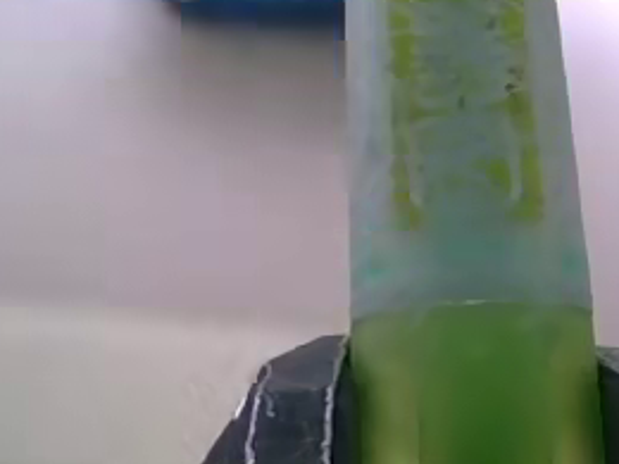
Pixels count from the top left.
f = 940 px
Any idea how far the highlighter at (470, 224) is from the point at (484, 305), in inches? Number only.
0.3
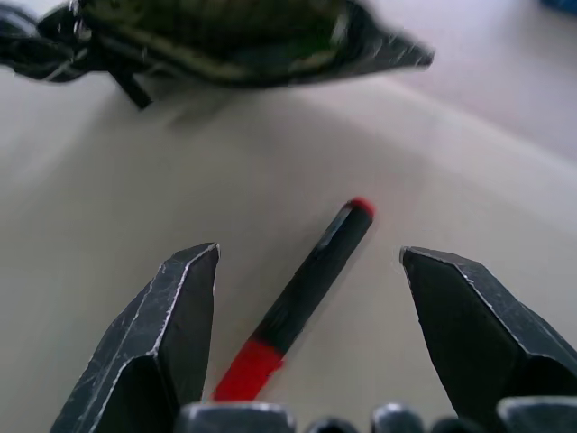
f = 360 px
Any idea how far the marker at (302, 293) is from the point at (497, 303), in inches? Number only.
4.1
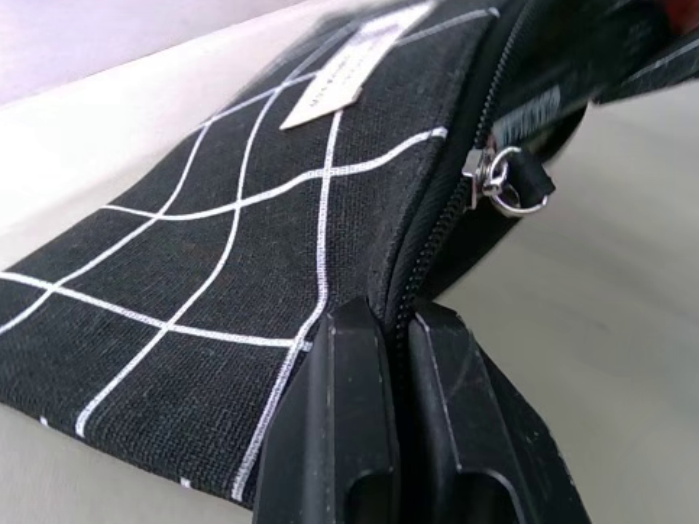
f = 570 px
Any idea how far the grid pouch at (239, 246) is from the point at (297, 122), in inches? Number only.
1.5
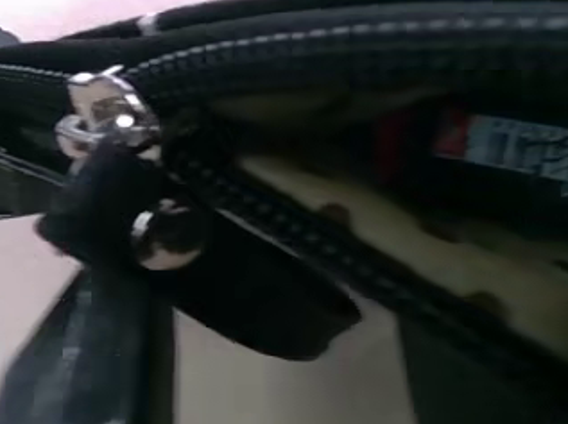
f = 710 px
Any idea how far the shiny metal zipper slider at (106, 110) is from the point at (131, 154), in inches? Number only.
0.2
